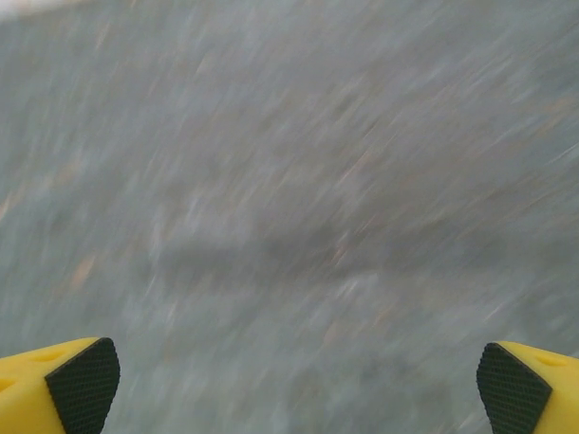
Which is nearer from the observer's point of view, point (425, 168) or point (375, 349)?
point (375, 349)

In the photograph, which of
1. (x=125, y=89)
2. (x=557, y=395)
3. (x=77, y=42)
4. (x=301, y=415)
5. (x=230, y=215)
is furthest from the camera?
(x=77, y=42)

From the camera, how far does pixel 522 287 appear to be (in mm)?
209

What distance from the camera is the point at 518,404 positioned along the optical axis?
77 mm

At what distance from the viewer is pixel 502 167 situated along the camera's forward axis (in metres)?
0.240

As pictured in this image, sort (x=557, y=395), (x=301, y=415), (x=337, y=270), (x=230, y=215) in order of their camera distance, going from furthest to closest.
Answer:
1. (x=230, y=215)
2. (x=337, y=270)
3. (x=301, y=415)
4. (x=557, y=395)

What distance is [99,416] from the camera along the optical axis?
0.088 m

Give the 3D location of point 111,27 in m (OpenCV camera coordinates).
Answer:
(-0.190, -0.203, 0.396)

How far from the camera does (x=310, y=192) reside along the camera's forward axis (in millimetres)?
264

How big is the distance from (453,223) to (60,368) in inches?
8.65

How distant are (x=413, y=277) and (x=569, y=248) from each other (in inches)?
3.58

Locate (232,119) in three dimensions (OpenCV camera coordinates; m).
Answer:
(-0.047, -0.080, 0.307)

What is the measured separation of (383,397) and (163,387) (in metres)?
0.135

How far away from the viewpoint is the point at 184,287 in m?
0.257

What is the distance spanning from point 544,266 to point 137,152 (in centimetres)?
30.9

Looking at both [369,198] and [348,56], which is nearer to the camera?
[369,198]

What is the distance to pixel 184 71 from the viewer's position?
13.49 inches

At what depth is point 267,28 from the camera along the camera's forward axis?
1.117 ft

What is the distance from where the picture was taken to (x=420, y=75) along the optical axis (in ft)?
0.927

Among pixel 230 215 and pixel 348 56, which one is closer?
pixel 230 215

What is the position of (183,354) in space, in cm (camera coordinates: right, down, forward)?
(-6.8, 8.9, 23.9)

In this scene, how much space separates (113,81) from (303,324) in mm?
296

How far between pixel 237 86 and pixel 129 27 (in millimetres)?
165
